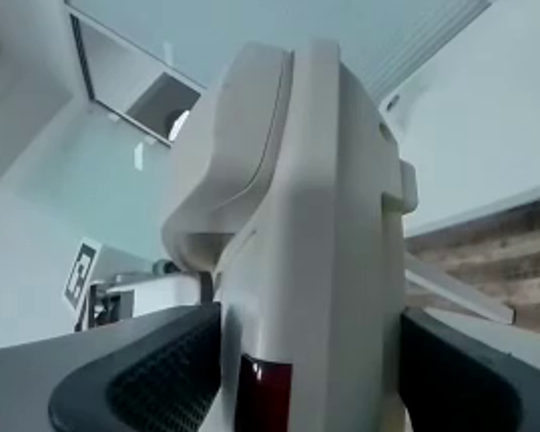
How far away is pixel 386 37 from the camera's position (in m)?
0.72

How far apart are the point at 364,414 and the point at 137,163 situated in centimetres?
207.7

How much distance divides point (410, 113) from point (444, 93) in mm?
116

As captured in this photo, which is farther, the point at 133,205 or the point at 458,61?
the point at 133,205

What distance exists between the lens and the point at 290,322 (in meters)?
0.08

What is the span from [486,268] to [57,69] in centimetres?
255.2

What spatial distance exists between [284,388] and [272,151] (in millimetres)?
65

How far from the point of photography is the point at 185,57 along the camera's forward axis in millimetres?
1138

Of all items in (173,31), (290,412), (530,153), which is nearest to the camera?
(290,412)

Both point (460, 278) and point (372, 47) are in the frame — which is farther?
point (460, 278)

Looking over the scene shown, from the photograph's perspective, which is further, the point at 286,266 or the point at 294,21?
the point at 294,21

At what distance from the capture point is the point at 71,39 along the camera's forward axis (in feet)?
4.37

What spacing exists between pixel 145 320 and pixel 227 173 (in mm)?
54

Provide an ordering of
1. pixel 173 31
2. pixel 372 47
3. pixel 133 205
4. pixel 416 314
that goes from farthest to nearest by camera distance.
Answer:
pixel 133 205 → pixel 173 31 → pixel 372 47 → pixel 416 314

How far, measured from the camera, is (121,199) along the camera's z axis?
1844 mm

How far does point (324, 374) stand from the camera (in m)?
0.08

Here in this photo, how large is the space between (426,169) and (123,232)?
177.2 cm

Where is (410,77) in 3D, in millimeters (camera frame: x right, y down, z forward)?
(397, -385, 737)

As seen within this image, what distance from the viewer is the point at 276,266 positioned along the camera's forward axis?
81 mm

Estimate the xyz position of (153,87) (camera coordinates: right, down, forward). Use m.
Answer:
(-0.875, -0.907, 2.042)

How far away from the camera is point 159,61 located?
1225 millimetres

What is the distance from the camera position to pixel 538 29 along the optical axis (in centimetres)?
32.3

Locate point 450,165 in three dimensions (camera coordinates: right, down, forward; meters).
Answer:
(0.309, -0.078, 0.460)
